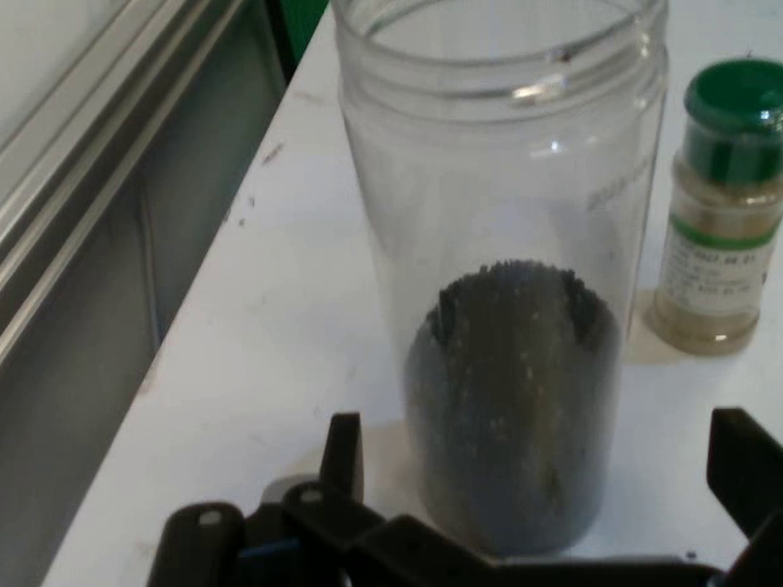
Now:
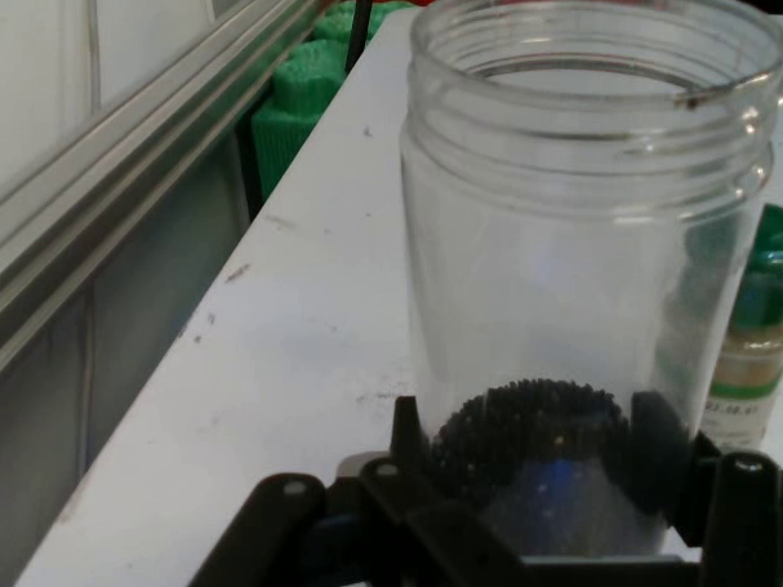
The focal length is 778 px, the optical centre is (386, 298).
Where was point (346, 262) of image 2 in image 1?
hidden
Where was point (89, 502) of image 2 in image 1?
[163, 377]
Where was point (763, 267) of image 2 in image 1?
[751, 128]
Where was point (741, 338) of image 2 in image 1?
[735, 195]
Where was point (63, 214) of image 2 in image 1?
[103, 106]
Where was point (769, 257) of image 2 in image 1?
[760, 117]
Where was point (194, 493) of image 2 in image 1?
[251, 364]
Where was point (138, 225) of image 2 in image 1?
[175, 106]
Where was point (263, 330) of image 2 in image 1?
[300, 210]
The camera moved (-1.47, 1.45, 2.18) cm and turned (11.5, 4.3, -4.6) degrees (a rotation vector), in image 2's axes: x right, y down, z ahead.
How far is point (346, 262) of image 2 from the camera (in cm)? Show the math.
In image 1: hidden, so can't triangulate
Depth by eye ≈ 41.4 cm
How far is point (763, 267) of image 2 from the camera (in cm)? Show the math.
In image 1: (751, 128)
Lens distortion: small
Without the rotation = (751, 128) rotated by (-11.5, -4.3, 4.6) degrees = (681, 315)
Parallax in x = 681 - 763 = -82 px
Pixels from centre = 681 - 386 = 295 px
Depth = (focal length · move right - pixels from centre · move ahead) / parallax = (778 · (-1.47) - 295 · 2.18) / (-82) = (-1143.66 - 643.1) / (-82) = -1786.76 / (-82) = 21.8 cm
